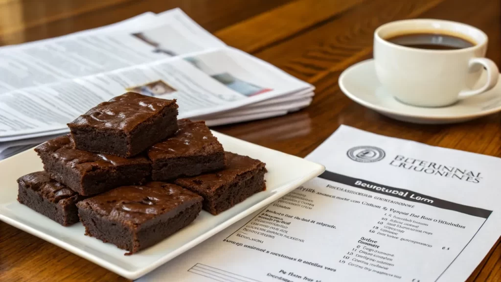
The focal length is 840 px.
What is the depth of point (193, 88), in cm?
72.8
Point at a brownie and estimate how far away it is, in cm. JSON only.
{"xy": [139, 214], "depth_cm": 50.4}
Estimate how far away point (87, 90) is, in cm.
70.8
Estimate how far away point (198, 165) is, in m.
0.557
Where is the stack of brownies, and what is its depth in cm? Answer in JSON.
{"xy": [138, 173], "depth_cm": 54.8}
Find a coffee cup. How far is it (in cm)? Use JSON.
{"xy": [432, 61], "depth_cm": 66.6}
